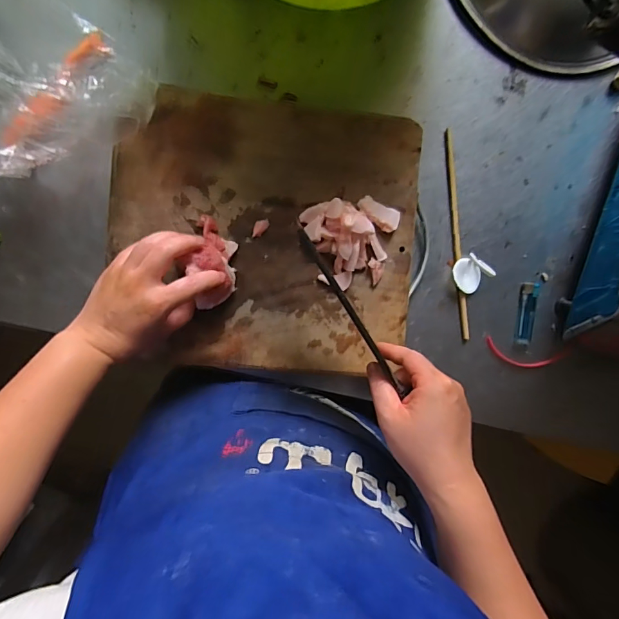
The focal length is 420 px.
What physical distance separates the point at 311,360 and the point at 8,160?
0.383 meters

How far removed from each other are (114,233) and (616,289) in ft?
1.877

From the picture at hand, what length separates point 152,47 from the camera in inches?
19.07

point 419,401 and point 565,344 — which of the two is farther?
point 565,344

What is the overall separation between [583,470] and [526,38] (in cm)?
105.4

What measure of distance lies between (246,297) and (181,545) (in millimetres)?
326

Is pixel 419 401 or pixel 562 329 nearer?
pixel 419 401

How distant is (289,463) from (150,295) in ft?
0.651

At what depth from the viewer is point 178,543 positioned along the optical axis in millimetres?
193

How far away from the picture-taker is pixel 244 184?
19.01 inches

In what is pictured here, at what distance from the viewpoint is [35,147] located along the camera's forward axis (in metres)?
0.439

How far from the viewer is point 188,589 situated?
170mm

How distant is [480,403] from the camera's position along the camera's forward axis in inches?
22.41

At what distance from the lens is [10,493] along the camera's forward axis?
32.1cm

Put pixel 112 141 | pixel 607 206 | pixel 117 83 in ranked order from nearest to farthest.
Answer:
1. pixel 117 83
2. pixel 112 141
3. pixel 607 206

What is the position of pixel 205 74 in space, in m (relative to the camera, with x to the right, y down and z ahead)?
(-0.124, -0.279, 0.499)

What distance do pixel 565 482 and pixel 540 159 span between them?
4.091ft

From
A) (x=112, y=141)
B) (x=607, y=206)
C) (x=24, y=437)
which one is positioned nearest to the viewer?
(x=24, y=437)

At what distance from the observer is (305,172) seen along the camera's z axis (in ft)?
1.602

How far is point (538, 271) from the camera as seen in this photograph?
55.8 cm

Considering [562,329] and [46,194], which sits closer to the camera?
[46,194]

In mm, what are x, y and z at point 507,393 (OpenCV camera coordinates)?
(269, 114, 571)

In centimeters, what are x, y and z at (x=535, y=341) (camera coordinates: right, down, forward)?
(30.2, 4.3, 56.0)
